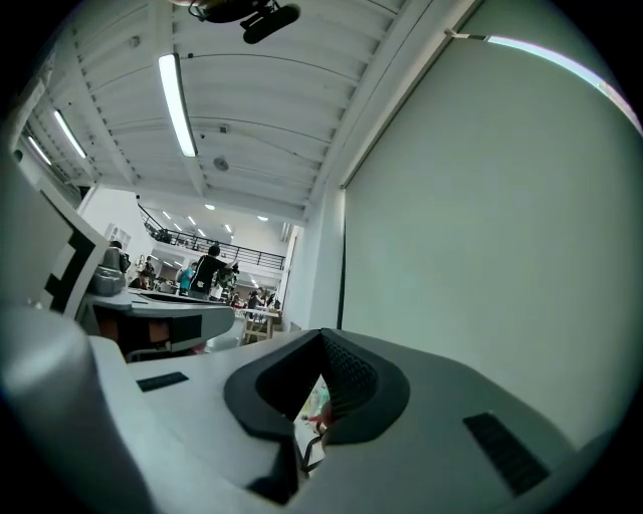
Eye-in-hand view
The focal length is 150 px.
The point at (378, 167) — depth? Approximately 1044 millimetres
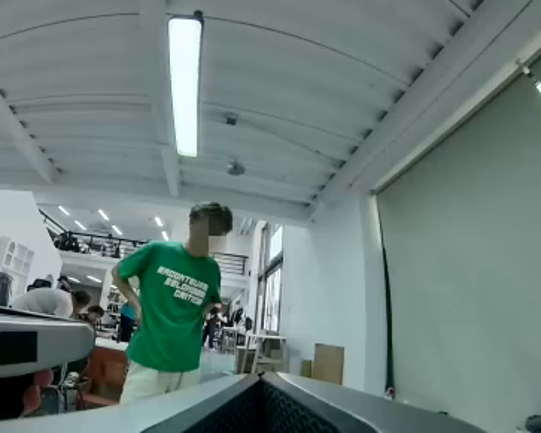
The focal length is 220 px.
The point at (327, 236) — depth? Approximately 2786 millimetres
